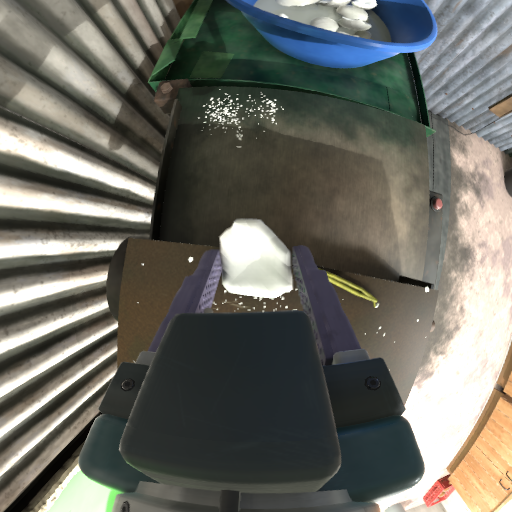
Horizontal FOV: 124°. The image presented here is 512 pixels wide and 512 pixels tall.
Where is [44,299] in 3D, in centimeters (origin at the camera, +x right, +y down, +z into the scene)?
(-39.9, 8.2, 31.6)

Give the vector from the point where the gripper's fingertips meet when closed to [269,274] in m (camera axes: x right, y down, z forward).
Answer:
(0.009, 0.011, -0.009)

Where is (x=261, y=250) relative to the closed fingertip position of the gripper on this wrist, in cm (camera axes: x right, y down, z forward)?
(0.3, -0.5, -0.7)

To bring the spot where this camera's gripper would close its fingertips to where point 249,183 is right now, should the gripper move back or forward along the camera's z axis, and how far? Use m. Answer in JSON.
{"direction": "forward", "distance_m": 0.107}

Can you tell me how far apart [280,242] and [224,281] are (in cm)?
4.7

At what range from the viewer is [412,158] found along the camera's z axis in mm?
264

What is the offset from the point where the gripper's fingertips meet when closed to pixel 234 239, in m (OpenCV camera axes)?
(-0.015, -0.013, -0.006)

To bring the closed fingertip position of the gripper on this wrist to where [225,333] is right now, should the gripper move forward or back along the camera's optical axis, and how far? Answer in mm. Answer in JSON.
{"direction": "back", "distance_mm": 125}

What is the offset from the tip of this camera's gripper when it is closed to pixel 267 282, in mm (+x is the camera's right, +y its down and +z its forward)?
(7, 16, -9)

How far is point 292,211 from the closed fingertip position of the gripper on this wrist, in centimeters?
12.7

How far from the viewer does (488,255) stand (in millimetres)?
990

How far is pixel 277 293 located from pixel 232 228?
0.054 meters

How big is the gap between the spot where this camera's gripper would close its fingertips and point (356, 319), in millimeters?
117

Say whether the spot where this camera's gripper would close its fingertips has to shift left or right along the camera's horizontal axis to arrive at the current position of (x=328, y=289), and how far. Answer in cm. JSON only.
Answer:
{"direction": "right", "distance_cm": 3.5}

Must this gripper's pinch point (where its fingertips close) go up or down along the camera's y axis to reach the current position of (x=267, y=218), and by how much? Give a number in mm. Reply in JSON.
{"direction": "up", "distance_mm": 46}

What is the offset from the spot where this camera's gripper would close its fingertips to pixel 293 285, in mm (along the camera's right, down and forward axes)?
(33, 24, 37)

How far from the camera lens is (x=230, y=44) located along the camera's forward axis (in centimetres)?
30.5

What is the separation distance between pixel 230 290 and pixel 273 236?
0.048 metres

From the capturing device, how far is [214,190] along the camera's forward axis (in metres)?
0.278

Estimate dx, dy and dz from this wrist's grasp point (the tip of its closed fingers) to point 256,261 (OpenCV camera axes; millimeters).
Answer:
(0, 2, -6)
